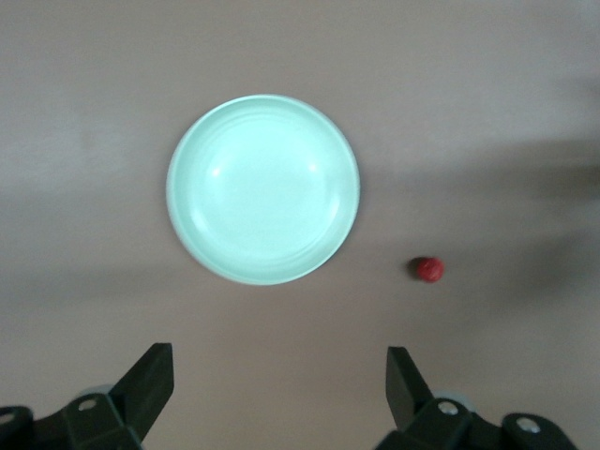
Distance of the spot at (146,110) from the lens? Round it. 0.38m
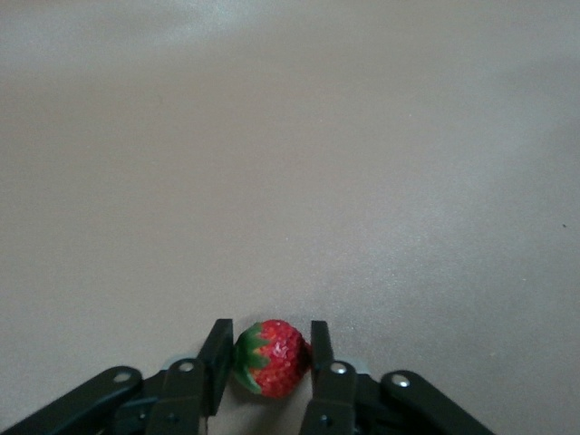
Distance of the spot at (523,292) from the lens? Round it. 0.20m
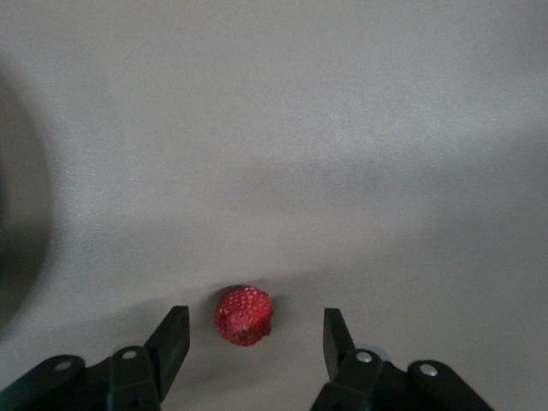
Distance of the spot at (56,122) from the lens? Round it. 0.17m
